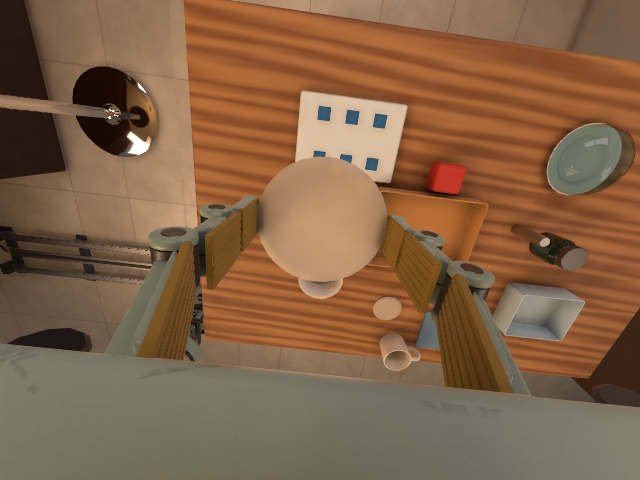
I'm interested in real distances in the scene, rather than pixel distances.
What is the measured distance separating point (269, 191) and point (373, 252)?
0.333ft

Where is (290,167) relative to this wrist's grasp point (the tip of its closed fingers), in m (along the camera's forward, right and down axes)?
(-0.006, -0.024, -0.049)

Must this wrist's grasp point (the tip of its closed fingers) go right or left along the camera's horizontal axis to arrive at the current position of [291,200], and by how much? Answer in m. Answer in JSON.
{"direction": "left", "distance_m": 0.024}

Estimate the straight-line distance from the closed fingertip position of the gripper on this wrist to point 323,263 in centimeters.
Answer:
3.6

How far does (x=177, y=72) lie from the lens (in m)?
1.24

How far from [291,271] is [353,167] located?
10.4 centimetres

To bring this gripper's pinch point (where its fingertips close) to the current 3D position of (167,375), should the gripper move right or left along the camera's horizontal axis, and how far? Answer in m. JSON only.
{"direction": "left", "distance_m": 0.019}

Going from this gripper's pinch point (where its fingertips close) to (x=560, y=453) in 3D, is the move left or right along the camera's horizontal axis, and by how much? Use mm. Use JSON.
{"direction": "right", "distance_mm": 24}

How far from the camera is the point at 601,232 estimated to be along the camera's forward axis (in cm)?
61.8

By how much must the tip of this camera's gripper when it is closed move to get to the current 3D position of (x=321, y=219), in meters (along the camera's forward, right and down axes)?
(0.008, 0.000, -0.010)

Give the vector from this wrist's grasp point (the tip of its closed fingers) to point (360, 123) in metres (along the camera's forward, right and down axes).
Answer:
(0.322, 0.083, -0.235)

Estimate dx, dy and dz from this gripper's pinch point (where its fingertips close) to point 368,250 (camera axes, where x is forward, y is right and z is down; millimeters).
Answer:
(18, 41, 16)

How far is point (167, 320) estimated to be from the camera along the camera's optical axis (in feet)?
0.23

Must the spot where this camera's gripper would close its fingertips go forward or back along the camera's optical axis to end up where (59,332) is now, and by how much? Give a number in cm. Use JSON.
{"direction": "back", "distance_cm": 16.2}

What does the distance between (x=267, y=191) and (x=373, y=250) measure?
0.10m

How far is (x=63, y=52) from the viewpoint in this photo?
1.21 metres

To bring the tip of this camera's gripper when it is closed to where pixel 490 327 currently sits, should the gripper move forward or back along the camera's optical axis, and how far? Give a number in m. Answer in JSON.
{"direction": "back", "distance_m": 0.115}

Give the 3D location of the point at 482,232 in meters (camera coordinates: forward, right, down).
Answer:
(0.621, 0.401, -0.019)

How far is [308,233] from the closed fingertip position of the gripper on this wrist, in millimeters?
17

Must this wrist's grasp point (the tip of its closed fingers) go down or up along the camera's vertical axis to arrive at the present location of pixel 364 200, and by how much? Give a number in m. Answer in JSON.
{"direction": "up", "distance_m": 0.025}
